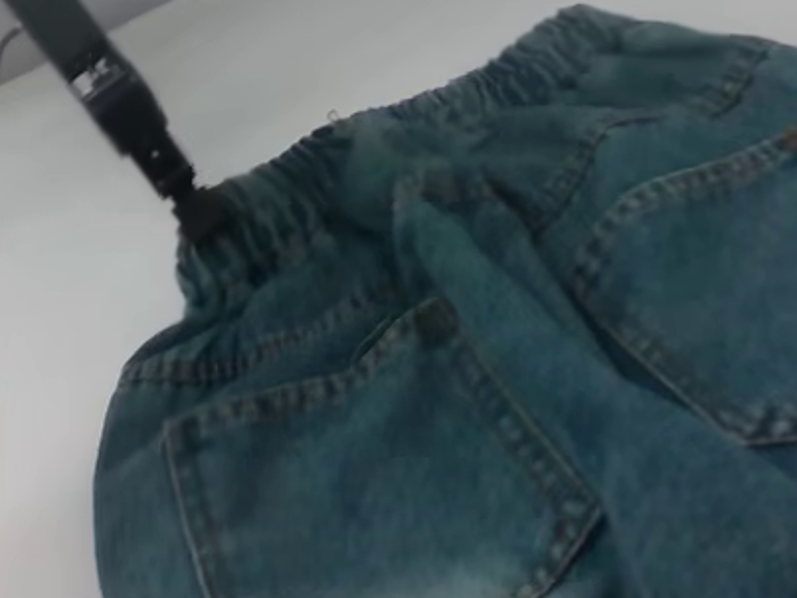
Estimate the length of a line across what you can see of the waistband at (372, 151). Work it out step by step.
True size ≈ 23.0 cm
Edges: (178, 278), (593, 8)
Size in pixels = √((593 − 178)² + (278 − 8)²) = 495 px
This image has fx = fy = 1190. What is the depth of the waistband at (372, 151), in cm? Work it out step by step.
Depth = focal length × true size / size in pixels = 1190 × 23.0 / 495 = 55.3 cm
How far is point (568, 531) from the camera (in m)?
0.343
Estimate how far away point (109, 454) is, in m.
0.442
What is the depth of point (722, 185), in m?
0.445
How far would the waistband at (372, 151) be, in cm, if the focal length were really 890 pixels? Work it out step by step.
Depth = focal length × true size / size in pixels = 890 × 23.0 / 495 = 41.4 cm
